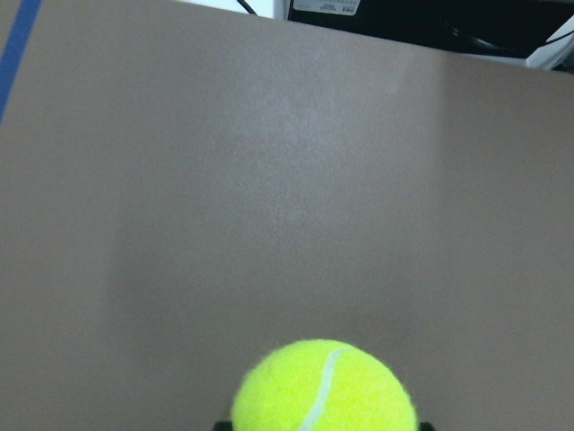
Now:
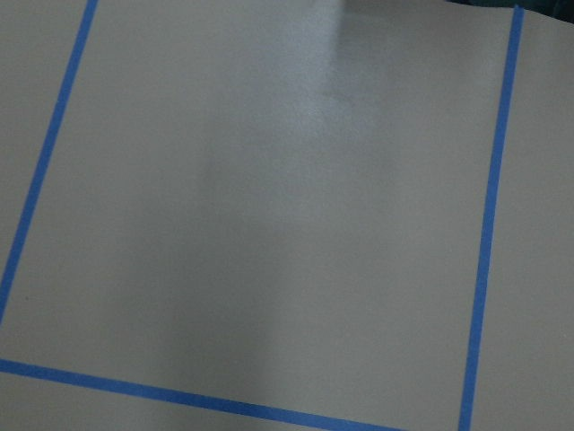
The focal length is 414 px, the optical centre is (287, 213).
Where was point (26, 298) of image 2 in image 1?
out of view
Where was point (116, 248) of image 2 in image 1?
out of view
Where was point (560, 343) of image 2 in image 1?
out of view
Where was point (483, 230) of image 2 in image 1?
out of view
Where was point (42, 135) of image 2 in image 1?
out of view
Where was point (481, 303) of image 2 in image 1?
out of view
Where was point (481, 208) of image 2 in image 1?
out of view
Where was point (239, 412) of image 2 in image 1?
out of view
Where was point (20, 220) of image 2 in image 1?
out of view
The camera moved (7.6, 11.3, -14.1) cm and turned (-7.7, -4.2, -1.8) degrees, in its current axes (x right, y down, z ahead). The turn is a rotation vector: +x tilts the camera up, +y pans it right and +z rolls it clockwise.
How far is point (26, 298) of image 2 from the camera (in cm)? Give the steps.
Match in image 1: out of view, so can't triangulate
Estimated depth ≈ 34.8 cm
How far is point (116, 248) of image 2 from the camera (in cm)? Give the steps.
Match in image 1: out of view, so can't triangulate
Estimated depth ≈ 35.6 cm
